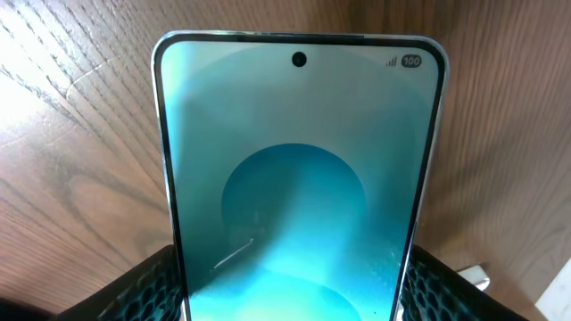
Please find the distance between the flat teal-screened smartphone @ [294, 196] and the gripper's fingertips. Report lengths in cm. 2.7
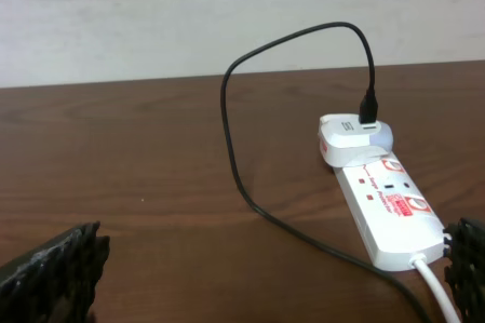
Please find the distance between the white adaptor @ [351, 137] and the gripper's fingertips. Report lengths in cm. 25.7
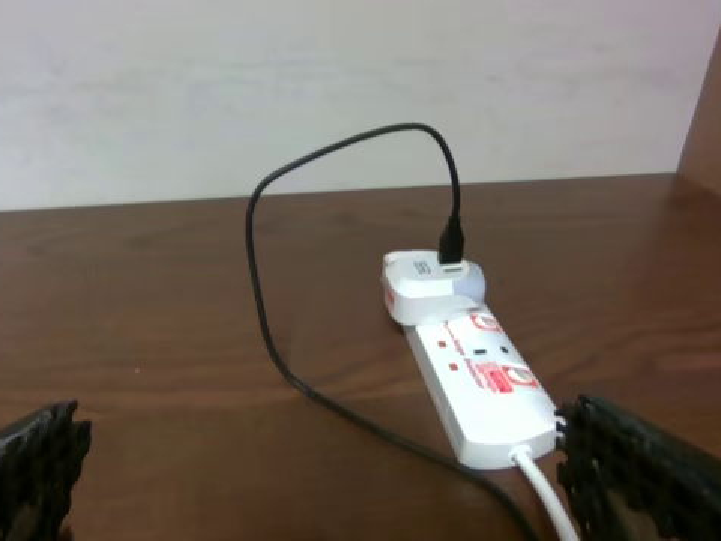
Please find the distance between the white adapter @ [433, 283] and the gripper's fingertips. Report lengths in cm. 25.9
